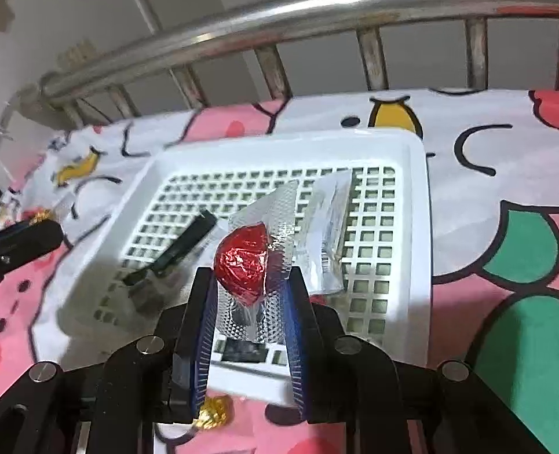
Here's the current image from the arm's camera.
[request] Compared with pixel [510, 396], is pixel [3, 146] farther from the camera? Return JSON.
[reply] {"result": true}
[request] Need depth of pixel [325, 260] from the camera. Measure in inches. Return JSON.
[reply] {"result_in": 10.3}
[request] Could you estimate how far pixel [27, 87] is from the camera? Measure in inches. Return JSON.
[reply] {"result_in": 23.0}
[request] Where along the depth axis is pixel [18, 159], counting from the camera? Measure in inches. Return JSON.
[reply] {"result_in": 23.1}
[request] Depth reading at pixel [469, 69]? Measure in inches. Return JSON.
[reply] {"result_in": 15.1}
